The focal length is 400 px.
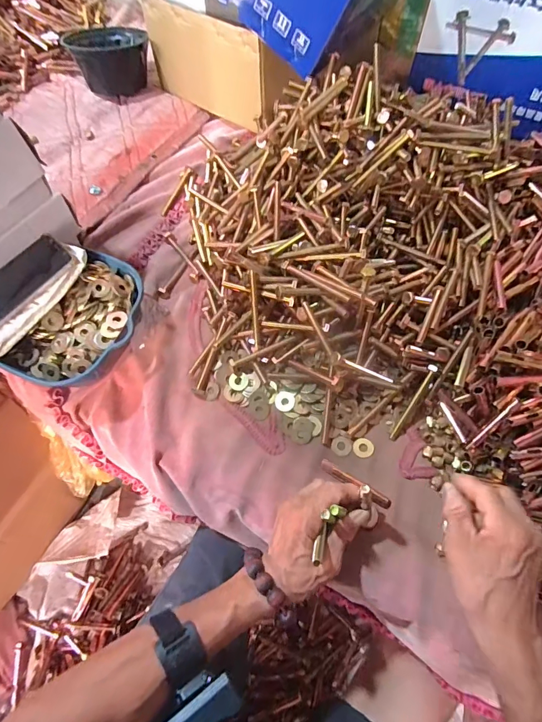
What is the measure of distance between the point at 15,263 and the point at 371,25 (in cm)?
81.3

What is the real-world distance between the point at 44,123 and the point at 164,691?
915 mm

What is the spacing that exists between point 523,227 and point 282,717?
89.8 centimetres

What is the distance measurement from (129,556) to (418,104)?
3.197 ft

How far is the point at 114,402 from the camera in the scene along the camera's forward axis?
0.524m

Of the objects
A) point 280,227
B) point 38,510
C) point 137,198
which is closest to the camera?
point 280,227

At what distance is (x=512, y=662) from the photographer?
12.22 inches

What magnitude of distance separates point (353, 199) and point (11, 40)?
80.8 centimetres

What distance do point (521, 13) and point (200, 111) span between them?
55.5cm

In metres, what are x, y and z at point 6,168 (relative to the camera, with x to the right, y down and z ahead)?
(-0.311, -0.227, 0.469)

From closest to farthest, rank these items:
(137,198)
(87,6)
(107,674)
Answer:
1. (107,674)
2. (137,198)
3. (87,6)

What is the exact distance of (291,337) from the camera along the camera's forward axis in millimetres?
538

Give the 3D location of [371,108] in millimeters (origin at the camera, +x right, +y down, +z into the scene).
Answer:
(146, -366, 578)

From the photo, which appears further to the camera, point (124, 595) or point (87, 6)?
point (87, 6)

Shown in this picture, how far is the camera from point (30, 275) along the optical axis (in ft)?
1.745

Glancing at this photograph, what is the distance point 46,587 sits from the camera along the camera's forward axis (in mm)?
781

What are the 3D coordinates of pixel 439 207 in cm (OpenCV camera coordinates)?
(24.8, -22.6, 58.8)

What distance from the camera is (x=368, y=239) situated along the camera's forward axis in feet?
1.960

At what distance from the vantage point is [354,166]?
0.601 metres

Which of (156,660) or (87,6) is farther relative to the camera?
(87,6)

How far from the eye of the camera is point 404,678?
0.523m

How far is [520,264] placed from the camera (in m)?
0.543

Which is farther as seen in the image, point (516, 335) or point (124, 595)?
point (124, 595)
